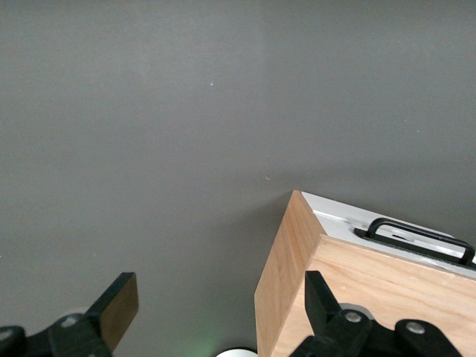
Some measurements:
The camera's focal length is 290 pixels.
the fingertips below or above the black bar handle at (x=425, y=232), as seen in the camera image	below
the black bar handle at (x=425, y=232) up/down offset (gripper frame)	down 3.4 cm
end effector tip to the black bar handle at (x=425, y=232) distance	37.9 cm
